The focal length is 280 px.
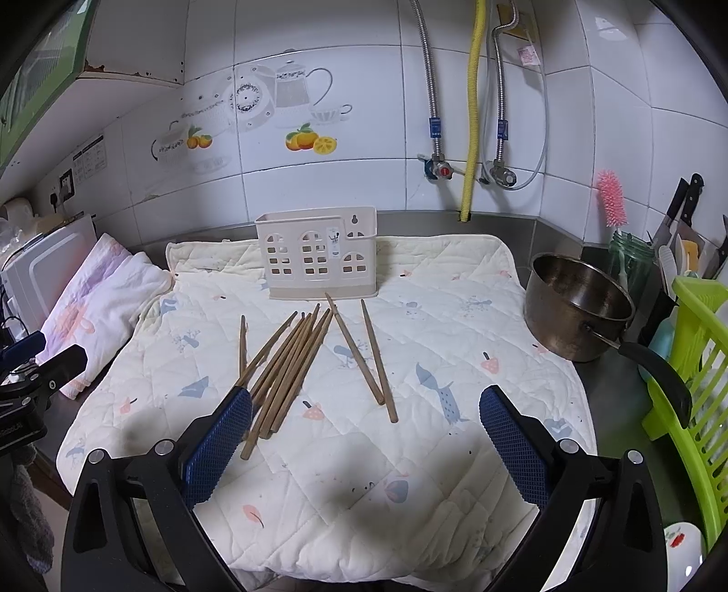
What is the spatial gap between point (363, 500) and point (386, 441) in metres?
0.066

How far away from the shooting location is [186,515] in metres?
0.040

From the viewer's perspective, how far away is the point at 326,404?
0.288 m

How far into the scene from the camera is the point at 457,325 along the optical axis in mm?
394

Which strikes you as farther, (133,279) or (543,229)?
(543,229)

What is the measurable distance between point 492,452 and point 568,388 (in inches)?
5.83

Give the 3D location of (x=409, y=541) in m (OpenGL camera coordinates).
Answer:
(0.035, -0.177, -0.158)

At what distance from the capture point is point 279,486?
0.202 metres

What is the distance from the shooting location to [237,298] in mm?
494

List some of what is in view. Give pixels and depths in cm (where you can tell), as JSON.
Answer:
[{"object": "steel saucepan", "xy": [578, 304]}, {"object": "cream quilted mat", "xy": [432, 341], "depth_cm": 36.9}, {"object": "green rack", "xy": [696, 387]}, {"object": "pink brush", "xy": [612, 204]}, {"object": "beige perforated utensil holder", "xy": [319, 257], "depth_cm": 43.6}]

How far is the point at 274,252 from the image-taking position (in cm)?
43.8

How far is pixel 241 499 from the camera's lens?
0.617ft

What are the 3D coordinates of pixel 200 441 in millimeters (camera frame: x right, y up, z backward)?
(-49, -40, -67)

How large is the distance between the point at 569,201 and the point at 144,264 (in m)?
0.909

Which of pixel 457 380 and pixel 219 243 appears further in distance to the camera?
pixel 219 243

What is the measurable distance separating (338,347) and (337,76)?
1.614 feet

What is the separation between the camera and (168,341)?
1.260 ft

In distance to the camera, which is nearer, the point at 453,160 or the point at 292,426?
the point at 292,426
